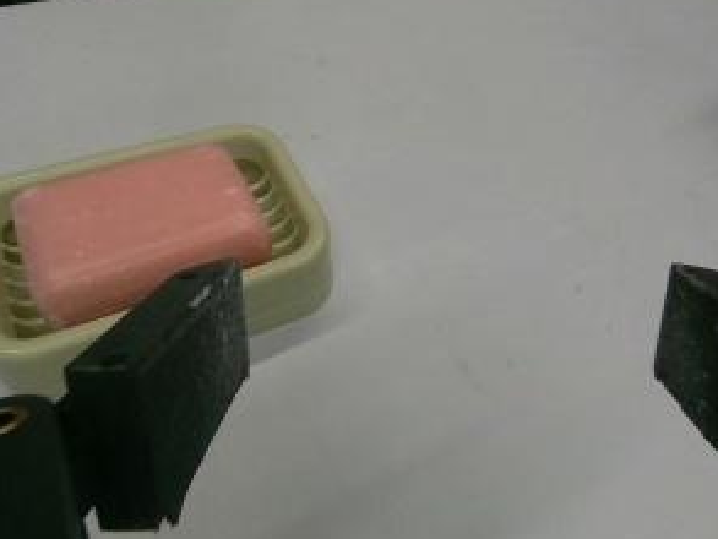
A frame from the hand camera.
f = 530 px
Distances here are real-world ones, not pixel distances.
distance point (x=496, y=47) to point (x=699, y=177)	15 cm
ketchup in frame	False
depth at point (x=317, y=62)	32 cm
